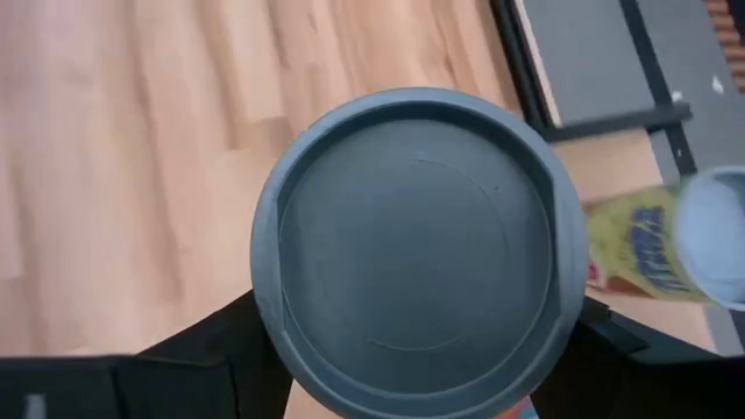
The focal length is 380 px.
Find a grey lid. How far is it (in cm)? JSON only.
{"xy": [414, 251], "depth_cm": 9.3}
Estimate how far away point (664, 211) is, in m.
0.173
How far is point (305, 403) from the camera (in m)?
0.360
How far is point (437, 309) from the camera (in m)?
0.091
